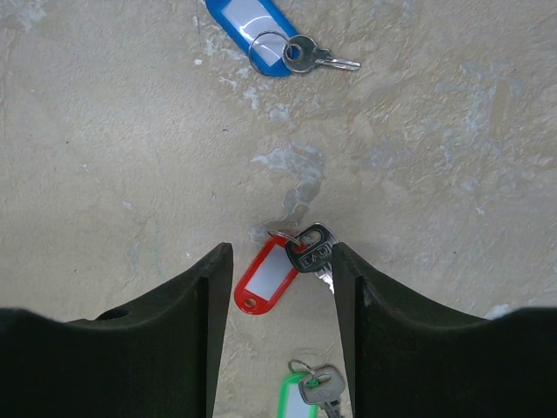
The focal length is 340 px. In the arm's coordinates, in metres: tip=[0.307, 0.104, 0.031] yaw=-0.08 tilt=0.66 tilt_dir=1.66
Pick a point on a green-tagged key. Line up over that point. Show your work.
Green-tagged key: pixel (306, 396)
Spot straight below the gripper: (286, 237)
Error right in the picture ≈ 0.011 m
Error up in the picture ≈ -0.093 m
Picture right, in the arm's axes = (cos(yaw), sin(yaw)) = (cos(-0.08), sin(-0.08)) = (0.997, -0.080)
Picture up, in the arm's axes = (-sin(yaw), cos(yaw)) = (0.080, 0.997)
Move = error right · picture right + error up · picture up = 0.011 · (0.997, -0.080) + (-0.093) · (0.080, 0.997) = (0.004, -0.094) m
Goal = tip + move = (0.307, 0.104) + (0.004, -0.094) = (0.311, 0.010) m
Distance to move = √(0.004² + (-0.094)²) = 0.094 m
Lined up already (within 0.02 m)? 0.094 ≥ 0.02, so no
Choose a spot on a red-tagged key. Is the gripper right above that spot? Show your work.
Red-tagged key: pixel (264, 280)
Spot straight below the gripper: (286, 237)
Error right in the picture ≈ -0.012 m
Error up in the picture ≈ -0.024 m
Picture right, in the arm's axes = (cos(yaw), sin(yaw)) = (cos(-0.08), sin(-0.08)) = (0.997, -0.080)
Picture up, in the arm's axes = (-sin(yaw), cos(yaw)) = (0.080, 0.997)
Move = error right · picture right + error up · picture up = -0.012 · (0.997, -0.080) + (-0.024) · (0.080, 0.997) = (-0.014, -0.023) m
Goal = tip + move = (0.307, 0.104) + (-0.014, -0.023) = (0.293, 0.081) m
Distance to move = √((-0.014)² + (-0.023)²) = 0.027 m
Lined up (within 0.02 m)? 0.027 ≥ 0.02, so no
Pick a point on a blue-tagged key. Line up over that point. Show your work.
Blue-tagged key: pixel (248, 22)
Spot straight below the gripper: (286, 237)
Error right in the picture ≈ -0.016 m
Error up in the picture ≈ 0.094 m
Picture right, in the arm's axes = (cos(yaw), sin(yaw)) = (cos(-0.08), sin(-0.08)) = (0.997, -0.080)
Picture up, in the arm's axes = (-sin(yaw), cos(yaw)) = (0.080, 0.997)
Move = error right · picture right + error up · picture up = -0.016 · (0.997, -0.080) + 0.094 · (0.080, 0.997) = (-0.008, 0.095) m
Goal = tip + move = (0.307, 0.104) + (-0.008, 0.095) = (0.299, 0.199) m
Distance to move = √((-0.008)² + 0.095²) = 0.095 m
Lined up already (within 0.02 m)? 0.095 ≥ 0.02, so no
